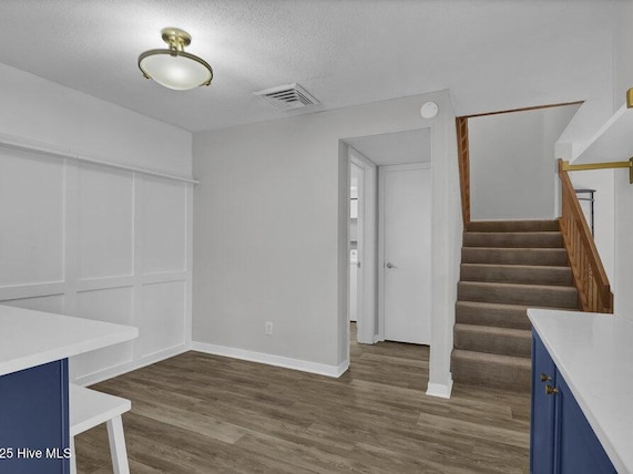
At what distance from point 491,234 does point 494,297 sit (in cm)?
110

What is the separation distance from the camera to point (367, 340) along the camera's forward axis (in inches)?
166

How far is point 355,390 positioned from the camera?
2.89m

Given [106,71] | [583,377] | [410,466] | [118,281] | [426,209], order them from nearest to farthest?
[583,377], [410,466], [106,71], [118,281], [426,209]

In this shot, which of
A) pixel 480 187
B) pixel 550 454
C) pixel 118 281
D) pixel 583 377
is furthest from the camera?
pixel 480 187

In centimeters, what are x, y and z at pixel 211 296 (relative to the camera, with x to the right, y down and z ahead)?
(-114, 65, 390)

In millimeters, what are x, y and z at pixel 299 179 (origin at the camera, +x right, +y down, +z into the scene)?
(-156, -547, 3402)

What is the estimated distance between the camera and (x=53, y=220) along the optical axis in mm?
2823

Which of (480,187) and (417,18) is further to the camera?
(480,187)

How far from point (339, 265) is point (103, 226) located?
2119mm

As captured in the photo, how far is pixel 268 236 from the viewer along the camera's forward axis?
356cm

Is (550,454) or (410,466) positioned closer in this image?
(550,454)

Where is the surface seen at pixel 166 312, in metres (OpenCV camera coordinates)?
(-1.57, 0.80, 3.77)

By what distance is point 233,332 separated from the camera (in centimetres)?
375

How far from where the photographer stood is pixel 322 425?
7.68 ft

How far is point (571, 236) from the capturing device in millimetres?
3748

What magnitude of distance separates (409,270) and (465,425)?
2.11m

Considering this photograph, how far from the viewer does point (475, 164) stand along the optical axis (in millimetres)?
5793

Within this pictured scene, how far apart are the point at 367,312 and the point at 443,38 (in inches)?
118

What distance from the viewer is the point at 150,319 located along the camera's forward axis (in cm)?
358

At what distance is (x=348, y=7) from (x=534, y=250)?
11.2ft

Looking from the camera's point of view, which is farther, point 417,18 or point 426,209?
point 426,209

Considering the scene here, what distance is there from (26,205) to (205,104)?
1602mm
